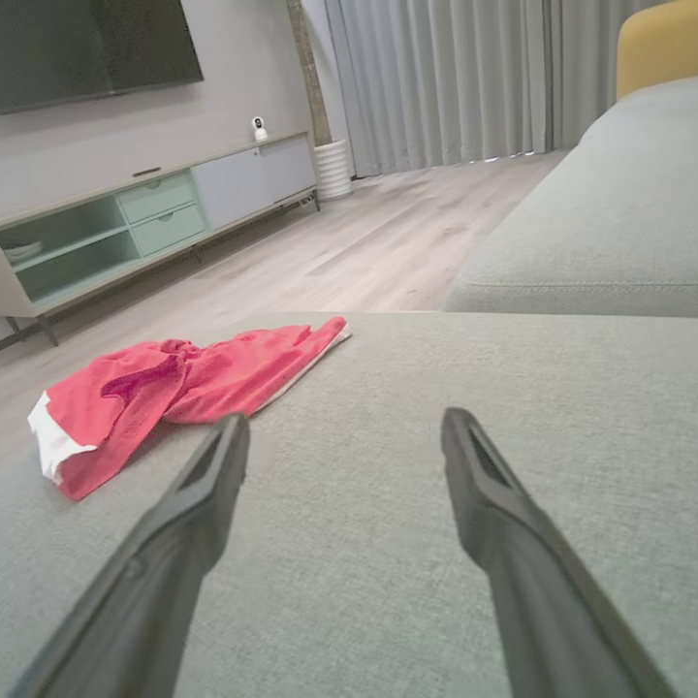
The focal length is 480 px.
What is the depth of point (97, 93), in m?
2.217
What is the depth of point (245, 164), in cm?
263.8
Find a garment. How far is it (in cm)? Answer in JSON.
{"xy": [163, 381], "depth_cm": 37.8}
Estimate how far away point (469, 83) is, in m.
3.325
